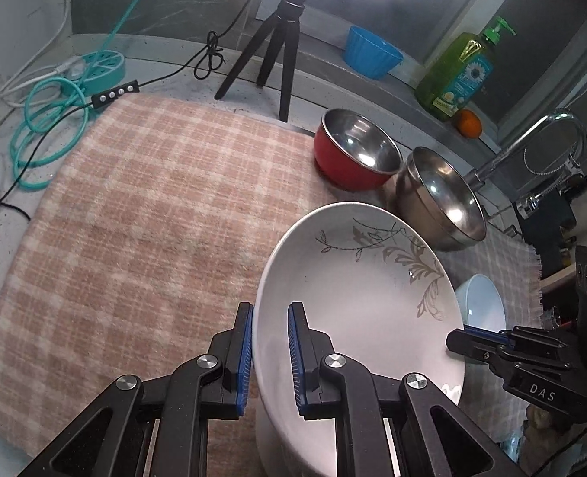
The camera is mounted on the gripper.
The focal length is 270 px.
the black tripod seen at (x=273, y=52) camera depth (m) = 0.326
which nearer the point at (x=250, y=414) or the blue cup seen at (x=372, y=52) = point at (x=250, y=414)
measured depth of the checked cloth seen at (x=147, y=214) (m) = 0.205
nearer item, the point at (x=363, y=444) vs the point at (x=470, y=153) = point at (x=363, y=444)
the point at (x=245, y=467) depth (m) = 0.147
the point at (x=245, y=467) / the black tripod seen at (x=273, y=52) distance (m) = 0.489
